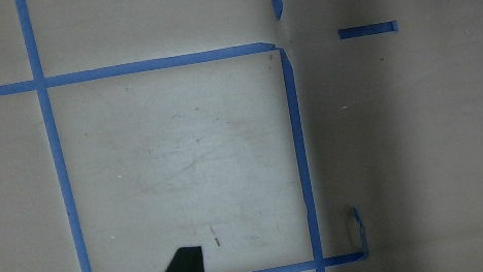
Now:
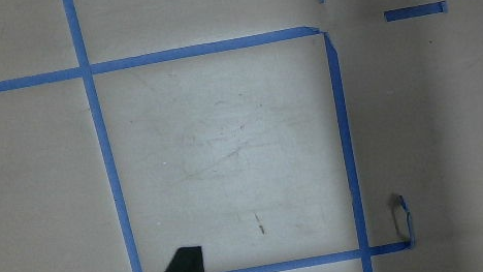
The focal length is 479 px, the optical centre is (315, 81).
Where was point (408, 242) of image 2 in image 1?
[361, 253]
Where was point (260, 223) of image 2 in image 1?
[216, 236]
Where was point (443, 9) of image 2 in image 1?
[394, 28]
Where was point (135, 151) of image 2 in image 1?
[90, 164]
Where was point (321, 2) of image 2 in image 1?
[277, 19]
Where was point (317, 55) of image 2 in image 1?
[273, 70]
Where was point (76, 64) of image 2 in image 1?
[31, 77]
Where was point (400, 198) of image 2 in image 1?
[354, 209]
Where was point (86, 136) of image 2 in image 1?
[39, 149]
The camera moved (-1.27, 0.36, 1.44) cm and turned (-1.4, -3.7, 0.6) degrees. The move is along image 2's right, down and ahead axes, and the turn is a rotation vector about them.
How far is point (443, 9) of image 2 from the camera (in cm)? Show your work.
Same point in image 1: (394, 28)
Lens distortion: small
Corrected for the turn = (394, 28) rotated by (1.4, 3.7, -0.6) degrees = (426, 14)
Shift in x = 426 − 443 = -17 px
Pixels from centre = 426 − 315 = 111 px
Depth = (focal length × move right − pixels from centre × move ahead) / shift = (479 × (-1.27) − 111 × 1.44) / (-17) = (-608.33 − 159.84) / (-17) = -768.17 / (-17) = 45.2 cm
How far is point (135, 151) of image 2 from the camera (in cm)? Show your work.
Same point in image 1: (90, 164)
Lens distortion: small
Corrected for the turn = (90, 164) rotated by (1.4, 3.7, -0.6) degrees = (128, 152)
Shift in x = 128 − 135 = -7 px, too small to triangulate
Depth by eye ≈ 48.2 cm
